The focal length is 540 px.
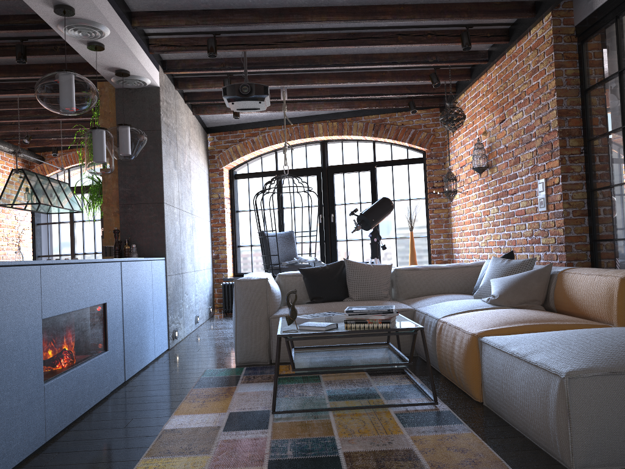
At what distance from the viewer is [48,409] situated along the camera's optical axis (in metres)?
2.49

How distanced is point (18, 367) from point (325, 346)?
1.80m

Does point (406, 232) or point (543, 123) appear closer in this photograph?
point (543, 123)

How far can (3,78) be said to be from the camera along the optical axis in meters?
5.13

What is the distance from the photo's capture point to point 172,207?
5297 millimetres

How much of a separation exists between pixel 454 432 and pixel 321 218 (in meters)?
5.53

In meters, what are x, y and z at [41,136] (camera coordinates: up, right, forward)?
(1.43, -3.82, 7.64)

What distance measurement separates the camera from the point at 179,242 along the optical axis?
219 inches

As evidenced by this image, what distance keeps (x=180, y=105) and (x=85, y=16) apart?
2.43 metres

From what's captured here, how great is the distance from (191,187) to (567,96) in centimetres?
409

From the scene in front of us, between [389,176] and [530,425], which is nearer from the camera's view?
[530,425]

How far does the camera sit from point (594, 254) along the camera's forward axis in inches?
159

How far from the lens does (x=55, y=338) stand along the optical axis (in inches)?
104

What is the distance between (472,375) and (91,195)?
391 centimetres

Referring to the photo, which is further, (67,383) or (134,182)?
(134,182)

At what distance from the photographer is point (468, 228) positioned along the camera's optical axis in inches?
246

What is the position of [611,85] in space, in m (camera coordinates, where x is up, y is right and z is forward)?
(1.05, 2.07, 3.75)

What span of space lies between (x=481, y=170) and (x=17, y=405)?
4635mm

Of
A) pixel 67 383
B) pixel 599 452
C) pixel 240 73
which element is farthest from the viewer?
pixel 240 73

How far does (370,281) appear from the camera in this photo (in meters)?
4.59

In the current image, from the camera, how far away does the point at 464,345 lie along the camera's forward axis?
2.90 meters

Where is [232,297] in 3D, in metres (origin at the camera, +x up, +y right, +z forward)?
(-0.83, -1.11, 7.52)

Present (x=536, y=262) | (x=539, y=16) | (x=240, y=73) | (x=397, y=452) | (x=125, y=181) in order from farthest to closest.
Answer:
1. (x=240, y=73)
2. (x=125, y=181)
3. (x=536, y=262)
4. (x=539, y=16)
5. (x=397, y=452)
